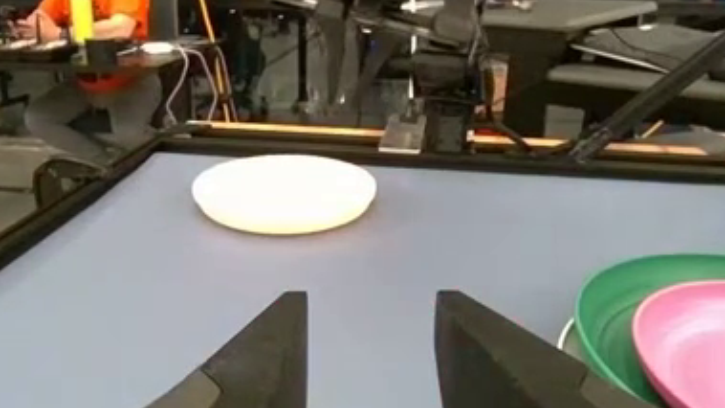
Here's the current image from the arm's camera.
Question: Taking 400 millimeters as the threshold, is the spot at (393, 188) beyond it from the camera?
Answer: yes

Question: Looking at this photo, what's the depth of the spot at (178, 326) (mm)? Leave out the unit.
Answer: 419

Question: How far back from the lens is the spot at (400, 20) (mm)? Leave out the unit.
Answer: 540

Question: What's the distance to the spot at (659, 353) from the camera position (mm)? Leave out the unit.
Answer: 361

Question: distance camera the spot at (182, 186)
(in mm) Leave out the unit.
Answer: 669

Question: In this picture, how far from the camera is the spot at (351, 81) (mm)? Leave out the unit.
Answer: 555

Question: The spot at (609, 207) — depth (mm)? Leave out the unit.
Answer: 653

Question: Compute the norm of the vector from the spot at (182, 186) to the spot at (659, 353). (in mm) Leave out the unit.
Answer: 488

